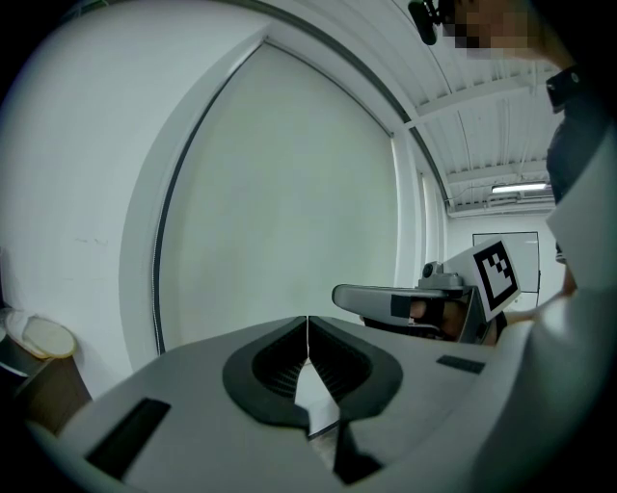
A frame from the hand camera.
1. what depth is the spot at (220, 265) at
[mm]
roughly 485 millimetres
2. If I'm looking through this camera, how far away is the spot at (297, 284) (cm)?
roughly 65.5 centimetres
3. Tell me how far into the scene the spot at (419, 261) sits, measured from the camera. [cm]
roughly 113.0 centimetres
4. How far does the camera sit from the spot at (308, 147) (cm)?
roughly 69.2 centimetres
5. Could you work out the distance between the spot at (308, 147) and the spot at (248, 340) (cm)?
roughly 85.3 centimetres
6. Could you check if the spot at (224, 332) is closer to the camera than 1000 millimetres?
yes
